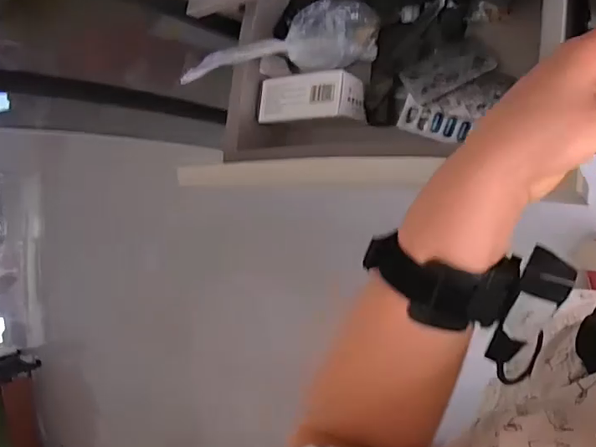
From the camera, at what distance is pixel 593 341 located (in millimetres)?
299

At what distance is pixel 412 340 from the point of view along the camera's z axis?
0.26 meters

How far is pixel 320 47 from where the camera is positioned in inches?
19.12

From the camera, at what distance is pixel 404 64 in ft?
1.64

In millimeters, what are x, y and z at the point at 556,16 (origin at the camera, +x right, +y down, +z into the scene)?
(189, -179, 357)

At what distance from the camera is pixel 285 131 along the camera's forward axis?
546 millimetres

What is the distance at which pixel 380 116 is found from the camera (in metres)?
0.52

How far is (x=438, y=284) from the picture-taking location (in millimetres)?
248

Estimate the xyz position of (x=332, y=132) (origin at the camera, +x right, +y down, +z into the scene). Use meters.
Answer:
(0.032, -0.094, 0.533)

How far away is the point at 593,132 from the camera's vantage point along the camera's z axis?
0.688 feet

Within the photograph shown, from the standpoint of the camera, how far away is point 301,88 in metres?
0.52
